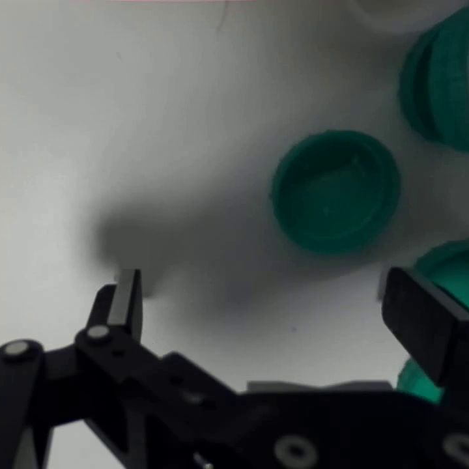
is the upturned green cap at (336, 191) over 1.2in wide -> yes
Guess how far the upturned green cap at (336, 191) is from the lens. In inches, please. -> around 6.0in
